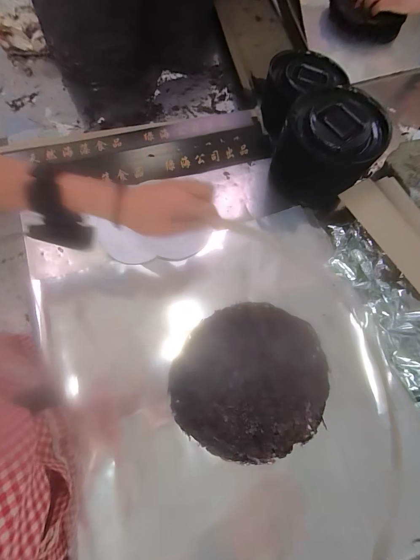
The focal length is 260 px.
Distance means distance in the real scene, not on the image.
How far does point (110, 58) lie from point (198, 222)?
1.632 ft

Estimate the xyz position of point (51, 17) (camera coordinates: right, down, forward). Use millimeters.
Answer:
(-287, -476, 477)

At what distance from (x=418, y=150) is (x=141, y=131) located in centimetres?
53.1

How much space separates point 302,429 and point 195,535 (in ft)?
0.637

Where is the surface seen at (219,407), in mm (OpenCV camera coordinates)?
(13, 170, 351)

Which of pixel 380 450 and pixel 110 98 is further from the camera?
pixel 110 98

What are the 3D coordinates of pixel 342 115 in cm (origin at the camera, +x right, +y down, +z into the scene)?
(20.6, -25.6, 41.1)

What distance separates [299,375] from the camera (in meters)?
0.367

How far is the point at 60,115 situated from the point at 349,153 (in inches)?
22.38

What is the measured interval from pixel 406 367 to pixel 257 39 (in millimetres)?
741

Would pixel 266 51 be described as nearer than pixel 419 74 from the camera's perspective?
Yes

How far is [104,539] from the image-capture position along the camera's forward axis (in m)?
0.322

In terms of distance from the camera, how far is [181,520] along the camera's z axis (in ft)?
1.135

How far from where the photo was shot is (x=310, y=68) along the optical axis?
0.507 m

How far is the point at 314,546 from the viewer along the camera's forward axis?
0.330m

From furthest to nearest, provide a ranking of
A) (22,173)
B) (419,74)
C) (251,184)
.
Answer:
(419,74)
(251,184)
(22,173)

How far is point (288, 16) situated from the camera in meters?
0.597

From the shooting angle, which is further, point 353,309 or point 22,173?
point 353,309

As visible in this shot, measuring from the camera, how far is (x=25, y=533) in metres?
0.204

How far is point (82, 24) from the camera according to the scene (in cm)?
49.6

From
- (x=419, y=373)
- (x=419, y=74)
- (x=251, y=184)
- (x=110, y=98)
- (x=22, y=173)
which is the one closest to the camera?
(x=22, y=173)

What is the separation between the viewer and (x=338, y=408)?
39.6 centimetres

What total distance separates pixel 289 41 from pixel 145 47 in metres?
0.324
